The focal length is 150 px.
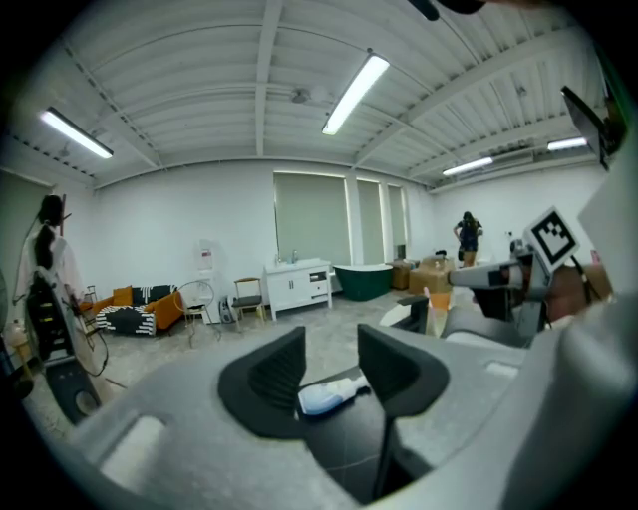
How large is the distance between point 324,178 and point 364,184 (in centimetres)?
99.7

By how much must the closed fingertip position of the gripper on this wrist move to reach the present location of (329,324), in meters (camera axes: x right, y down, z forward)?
(0.016, 0.911, 1.824)

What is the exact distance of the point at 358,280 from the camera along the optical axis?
2477 mm

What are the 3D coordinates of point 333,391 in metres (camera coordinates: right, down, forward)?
(0.013, 0.321, 0.276)

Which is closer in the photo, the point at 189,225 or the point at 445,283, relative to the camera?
the point at 189,225

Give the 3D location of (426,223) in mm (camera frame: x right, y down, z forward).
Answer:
(3021, -912, 4130)

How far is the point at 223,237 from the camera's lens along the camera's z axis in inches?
87.61

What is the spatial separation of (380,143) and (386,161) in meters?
1.067

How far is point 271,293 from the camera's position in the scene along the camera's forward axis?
2060 mm

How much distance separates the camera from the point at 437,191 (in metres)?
3.984

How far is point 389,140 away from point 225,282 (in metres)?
3.564

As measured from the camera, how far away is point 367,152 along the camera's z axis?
2.455 m

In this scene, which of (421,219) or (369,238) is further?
(421,219)

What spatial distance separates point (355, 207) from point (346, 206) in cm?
19.6

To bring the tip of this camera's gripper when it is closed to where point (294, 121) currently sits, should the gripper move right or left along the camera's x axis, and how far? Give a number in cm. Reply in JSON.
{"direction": "left", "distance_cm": 47.1}

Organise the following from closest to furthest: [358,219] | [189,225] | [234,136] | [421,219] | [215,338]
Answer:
[215,338], [234,136], [189,225], [358,219], [421,219]

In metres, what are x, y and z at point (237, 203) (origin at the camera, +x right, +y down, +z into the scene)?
(-1.540, -0.851, 2.300)

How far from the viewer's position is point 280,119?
160.7 centimetres

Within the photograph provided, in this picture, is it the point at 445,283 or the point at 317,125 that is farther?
the point at 445,283

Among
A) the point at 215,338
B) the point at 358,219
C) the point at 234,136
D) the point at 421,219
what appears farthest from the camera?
the point at 421,219

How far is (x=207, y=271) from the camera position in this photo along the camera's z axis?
1929 millimetres

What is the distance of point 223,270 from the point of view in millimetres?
2228

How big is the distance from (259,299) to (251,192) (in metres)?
1.809

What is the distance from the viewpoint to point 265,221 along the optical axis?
98.88 inches

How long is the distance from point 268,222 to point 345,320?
6.669 feet

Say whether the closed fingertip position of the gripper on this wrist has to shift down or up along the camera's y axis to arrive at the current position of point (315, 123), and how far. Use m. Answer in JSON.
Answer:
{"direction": "up", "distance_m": 1.941}

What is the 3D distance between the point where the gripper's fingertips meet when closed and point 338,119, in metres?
2.078
